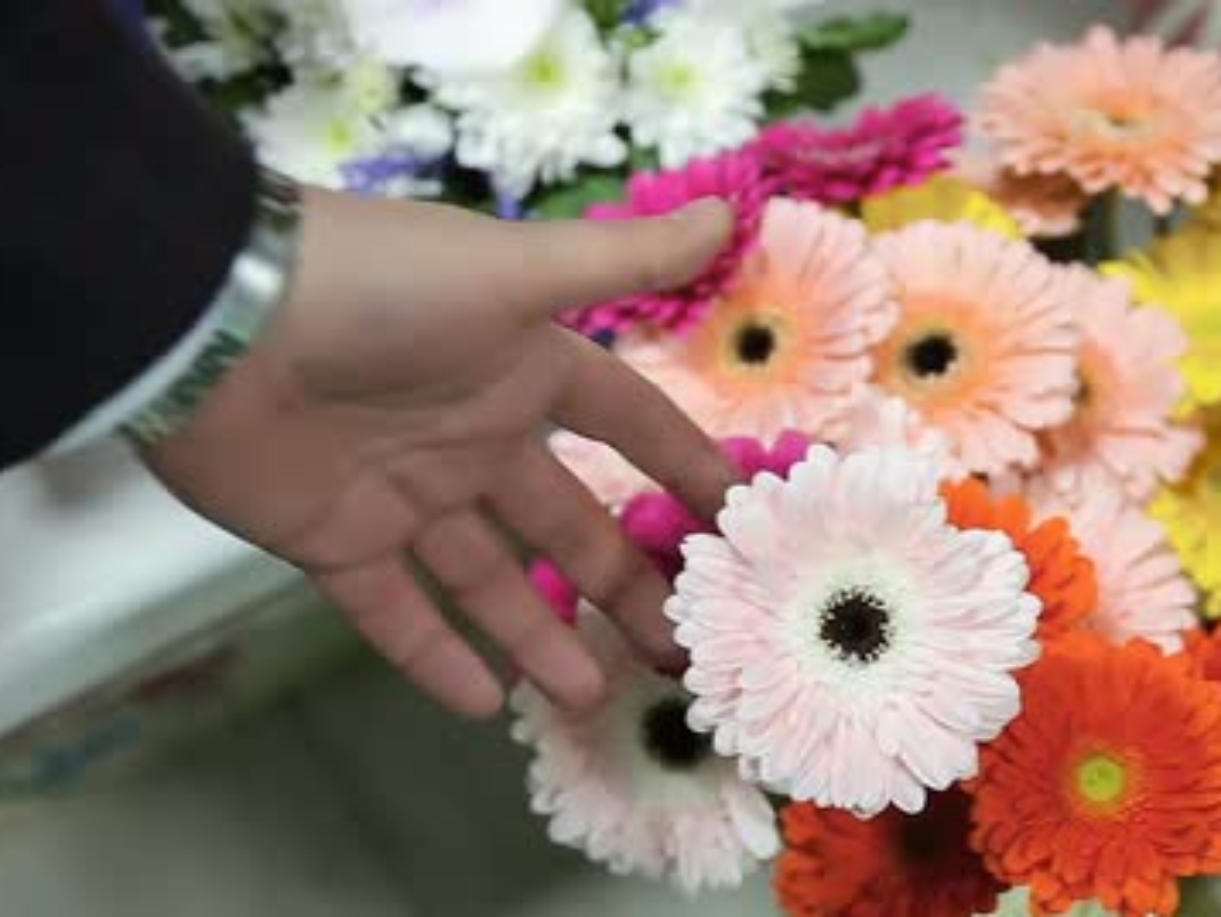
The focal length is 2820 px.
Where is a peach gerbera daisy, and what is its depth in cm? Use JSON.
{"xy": [1126, 118], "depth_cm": 95.3}
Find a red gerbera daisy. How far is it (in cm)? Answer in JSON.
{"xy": [1109, 781], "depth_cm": 77.4}
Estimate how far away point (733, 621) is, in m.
0.732
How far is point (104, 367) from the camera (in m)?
0.725
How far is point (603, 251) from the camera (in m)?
0.773
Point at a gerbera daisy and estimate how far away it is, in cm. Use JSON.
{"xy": [853, 631], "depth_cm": 73.9}
